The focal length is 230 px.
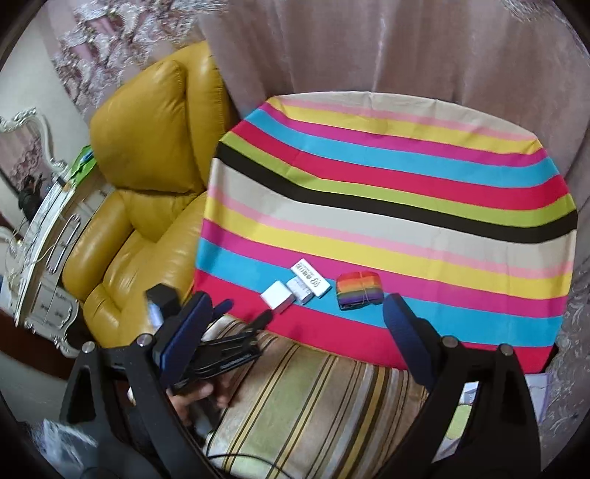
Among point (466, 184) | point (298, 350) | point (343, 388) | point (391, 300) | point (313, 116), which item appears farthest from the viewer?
point (313, 116)

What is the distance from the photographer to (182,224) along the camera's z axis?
21.55 inches

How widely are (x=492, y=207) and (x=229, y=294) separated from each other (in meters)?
0.640

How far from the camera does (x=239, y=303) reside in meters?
0.422

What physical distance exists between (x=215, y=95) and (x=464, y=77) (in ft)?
2.085

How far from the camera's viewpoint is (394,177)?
525 millimetres

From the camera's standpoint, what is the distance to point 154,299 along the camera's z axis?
194 mm

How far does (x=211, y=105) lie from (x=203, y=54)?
158 mm

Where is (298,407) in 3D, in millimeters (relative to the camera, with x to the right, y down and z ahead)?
(1, 245, 241)

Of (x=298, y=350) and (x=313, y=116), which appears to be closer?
(x=298, y=350)

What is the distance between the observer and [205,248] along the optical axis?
0.462m

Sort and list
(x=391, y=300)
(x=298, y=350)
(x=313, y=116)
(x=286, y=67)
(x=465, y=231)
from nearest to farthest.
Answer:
(x=391, y=300), (x=298, y=350), (x=465, y=231), (x=286, y=67), (x=313, y=116)

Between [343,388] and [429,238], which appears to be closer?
[343,388]

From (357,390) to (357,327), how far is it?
0.116 metres

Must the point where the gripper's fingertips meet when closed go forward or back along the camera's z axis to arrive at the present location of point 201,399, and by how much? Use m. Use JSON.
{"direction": "forward", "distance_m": 0.077}

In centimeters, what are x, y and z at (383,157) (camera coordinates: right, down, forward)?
(22.8, -19.2, 55.5)

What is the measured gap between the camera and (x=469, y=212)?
420mm

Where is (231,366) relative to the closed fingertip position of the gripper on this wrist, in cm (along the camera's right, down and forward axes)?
(-7.4, 11.2, 7.6)

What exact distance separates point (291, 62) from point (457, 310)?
27.64 inches

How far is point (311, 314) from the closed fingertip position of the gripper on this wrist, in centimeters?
28.0

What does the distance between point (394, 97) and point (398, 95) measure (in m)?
0.014

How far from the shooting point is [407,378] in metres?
0.267

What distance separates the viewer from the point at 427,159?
0.510 meters

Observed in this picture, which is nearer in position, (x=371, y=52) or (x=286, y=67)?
(x=371, y=52)

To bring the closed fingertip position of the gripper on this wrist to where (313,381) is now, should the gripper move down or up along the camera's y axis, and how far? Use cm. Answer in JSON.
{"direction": "down", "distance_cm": 18.5}

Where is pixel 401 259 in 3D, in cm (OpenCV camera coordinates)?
(19.9, 5.8, 40.4)

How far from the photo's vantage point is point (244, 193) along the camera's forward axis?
0.507m
